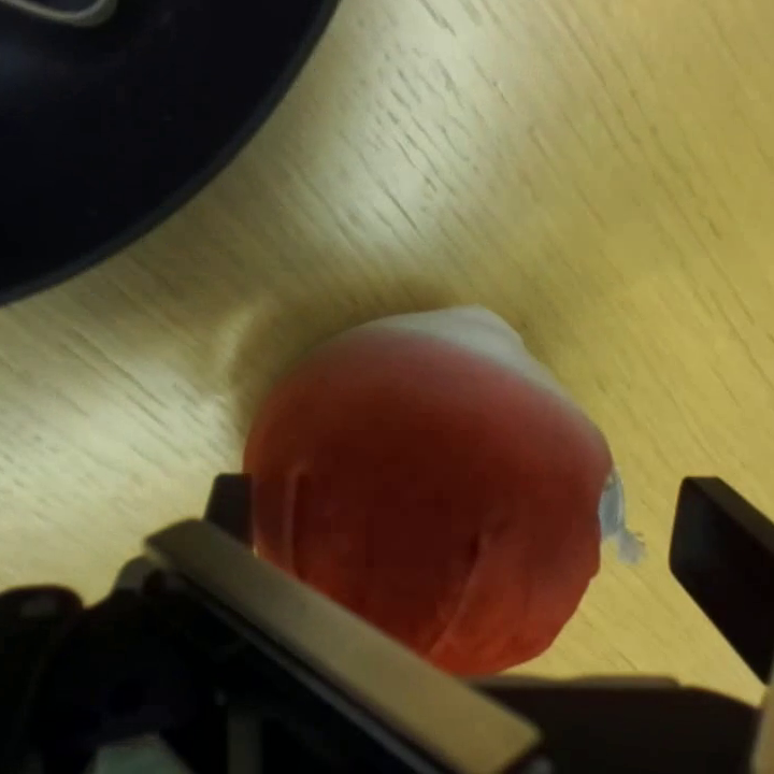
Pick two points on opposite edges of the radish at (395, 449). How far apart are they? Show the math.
Physical size ~ 7.7 cm
Endpoints: (301, 358), (569, 619)
Size in the image = sqrt((569 - 301)**2 + (619 - 358)**2) = 374 px
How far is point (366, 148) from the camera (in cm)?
18.4
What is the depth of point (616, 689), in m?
0.094
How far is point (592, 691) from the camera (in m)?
0.094
